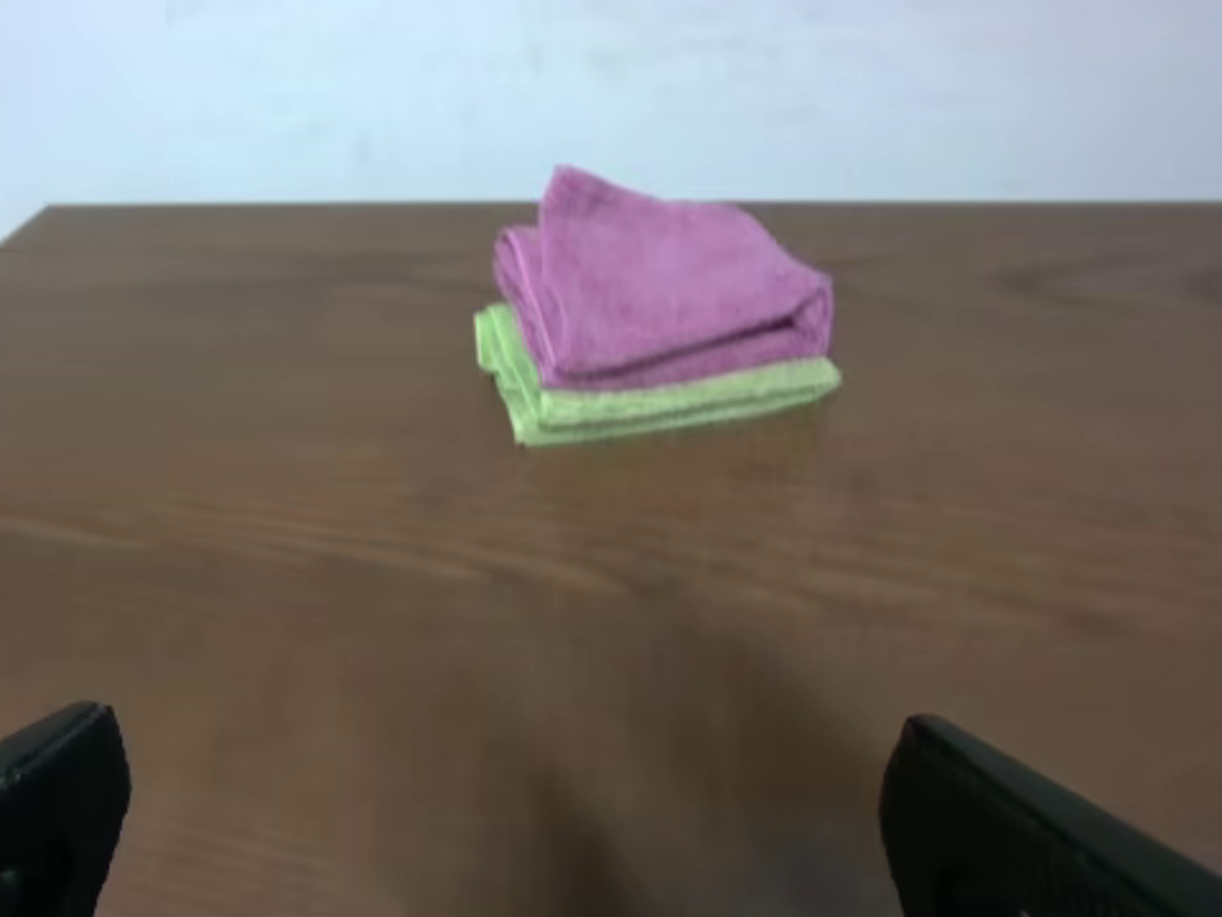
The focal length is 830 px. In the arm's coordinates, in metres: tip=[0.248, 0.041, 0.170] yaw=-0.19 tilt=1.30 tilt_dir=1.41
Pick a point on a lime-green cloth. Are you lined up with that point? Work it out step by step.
Lime-green cloth: at (556, 419)
Where the gripper would land if lowered vertically: below the picture
Offset right in the picture ≈ 0.012 m
Offset up in the picture ≈ 0.254 m
Picture right, in the arm's axes = (cos(yaw), sin(yaw)) = (cos(-0.19), sin(-0.19)) = (0.982, -0.189)
Picture up, in the arm's axes = (-sin(yaw), cos(yaw)) = (0.189, 0.982)
Move = offset right · picture right + offset up · picture up = 0.012 · (0.982, -0.189) + 0.254 · (0.189, 0.982) = (0.060, 0.247) m
Target = tip + move = (0.248, 0.041) + (0.060, 0.247) = (0.308, 0.288) m
Length of the move = √(0.060² + 0.247²) = 0.254 m
Lined up (within 0.02 m)? 0.254 ≥ 0.02, so no
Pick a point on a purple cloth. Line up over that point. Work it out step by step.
Purple cloth: at (658, 291)
Where the gripper would land if lowered vertically: below the picture
Offset right in the picture ≈ 0.063 m
Offset up in the picture ≈ 0.292 m
Picture right, in the arm's axes = (cos(yaw), sin(yaw)) = (cos(-0.19), sin(-0.19)) = (0.982, -0.189)
Picture up, in the arm's axes = (-sin(yaw), cos(yaw)) = (0.189, 0.982)
Move = offset right · picture right + offset up · picture up = 0.063 · (0.982, -0.189) + 0.292 · (0.189, 0.982) = (0.117, 0.275) m
Target = tip + move = (0.248, 0.041) + (0.117, 0.275) = (0.365, 0.316) m
Length of the move = √(0.117² + 0.275²) = 0.299 m
Lined up before moving (within 0.02 m)? 0.299 ≥ 0.02, so no
